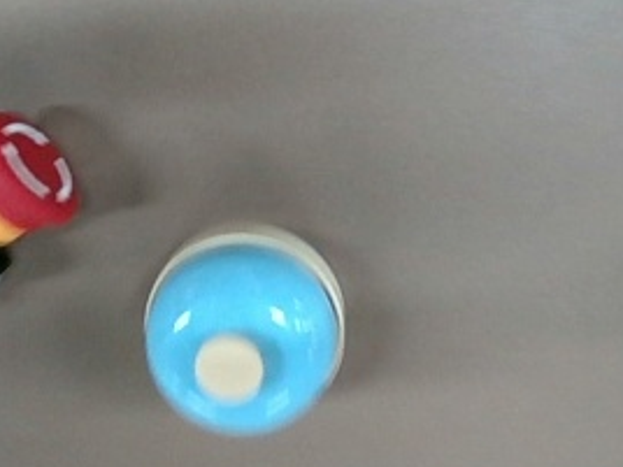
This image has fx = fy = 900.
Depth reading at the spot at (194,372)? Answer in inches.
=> 10.3 in.
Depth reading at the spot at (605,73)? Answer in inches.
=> 10.6 in.
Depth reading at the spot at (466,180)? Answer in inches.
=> 11.0 in.
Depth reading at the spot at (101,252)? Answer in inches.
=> 11.5 in.
